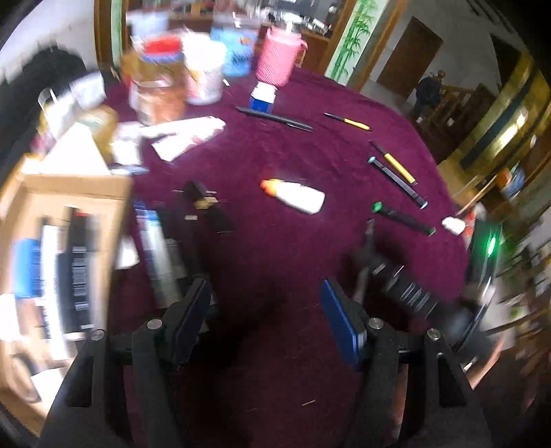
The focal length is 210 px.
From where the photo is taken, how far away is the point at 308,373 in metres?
0.168

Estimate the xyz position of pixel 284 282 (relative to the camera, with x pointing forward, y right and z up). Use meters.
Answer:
(0.210, 0.020, -0.056)

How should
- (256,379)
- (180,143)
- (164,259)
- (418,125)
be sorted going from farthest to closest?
(418,125) > (180,143) > (164,259) > (256,379)

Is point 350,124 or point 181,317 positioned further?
point 350,124

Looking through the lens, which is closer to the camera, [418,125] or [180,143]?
[180,143]

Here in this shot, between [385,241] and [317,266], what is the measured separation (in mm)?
124

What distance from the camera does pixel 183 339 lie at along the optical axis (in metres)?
0.071

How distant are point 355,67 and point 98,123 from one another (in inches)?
54.63

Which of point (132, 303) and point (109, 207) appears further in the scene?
point (109, 207)

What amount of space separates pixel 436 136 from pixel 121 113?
335.4 cm

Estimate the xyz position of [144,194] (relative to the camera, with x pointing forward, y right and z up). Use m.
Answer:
(0.218, -0.142, 0.038)

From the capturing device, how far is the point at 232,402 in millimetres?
141

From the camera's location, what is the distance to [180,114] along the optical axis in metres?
0.274

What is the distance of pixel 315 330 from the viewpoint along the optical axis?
0.629ft

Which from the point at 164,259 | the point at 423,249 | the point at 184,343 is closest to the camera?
the point at 184,343

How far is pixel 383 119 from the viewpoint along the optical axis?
0.491m

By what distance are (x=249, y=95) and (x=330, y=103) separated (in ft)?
0.678

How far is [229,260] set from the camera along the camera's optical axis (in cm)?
20.7

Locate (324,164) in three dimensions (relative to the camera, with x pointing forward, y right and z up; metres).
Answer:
(0.312, 0.092, 0.097)

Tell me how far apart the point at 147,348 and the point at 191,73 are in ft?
1.190

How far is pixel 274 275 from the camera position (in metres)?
0.211

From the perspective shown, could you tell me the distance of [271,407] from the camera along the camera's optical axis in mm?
145

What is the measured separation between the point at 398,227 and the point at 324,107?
31.4cm
